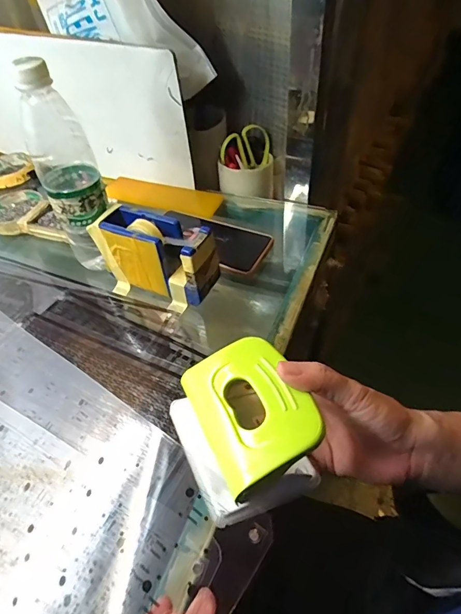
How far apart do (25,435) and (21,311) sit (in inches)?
7.06

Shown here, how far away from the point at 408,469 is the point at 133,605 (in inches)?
7.60

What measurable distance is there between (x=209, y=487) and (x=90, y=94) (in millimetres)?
551

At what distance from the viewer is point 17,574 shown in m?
0.257

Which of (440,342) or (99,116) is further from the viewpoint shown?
(440,342)

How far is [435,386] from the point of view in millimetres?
1190

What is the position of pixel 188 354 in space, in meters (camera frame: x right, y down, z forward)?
(-0.042, 0.048, 0.396)

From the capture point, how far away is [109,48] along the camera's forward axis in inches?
19.44

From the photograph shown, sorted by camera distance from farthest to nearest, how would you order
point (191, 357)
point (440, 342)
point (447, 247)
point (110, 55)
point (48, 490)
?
point (447, 247)
point (440, 342)
point (110, 55)
point (191, 357)
point (48, 490)

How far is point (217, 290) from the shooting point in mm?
681

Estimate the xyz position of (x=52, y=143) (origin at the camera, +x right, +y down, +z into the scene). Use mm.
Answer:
(-193, -177, 426)

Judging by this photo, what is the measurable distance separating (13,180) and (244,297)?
441 mm

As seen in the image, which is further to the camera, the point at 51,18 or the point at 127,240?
the point at 51,18

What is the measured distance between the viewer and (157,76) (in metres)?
0.490

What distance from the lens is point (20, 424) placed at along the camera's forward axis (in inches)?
13.44

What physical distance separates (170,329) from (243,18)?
1.405 ft

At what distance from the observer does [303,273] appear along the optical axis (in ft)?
1.530

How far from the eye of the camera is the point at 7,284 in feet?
1.617

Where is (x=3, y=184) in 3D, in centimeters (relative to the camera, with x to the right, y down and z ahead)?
(-38.6, -20.8, 67.0)

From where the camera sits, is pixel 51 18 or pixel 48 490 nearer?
pixel 48 490

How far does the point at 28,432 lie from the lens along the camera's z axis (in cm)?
33.2

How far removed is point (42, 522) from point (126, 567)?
81 mm

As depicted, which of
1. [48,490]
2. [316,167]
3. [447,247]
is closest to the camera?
[48,490]
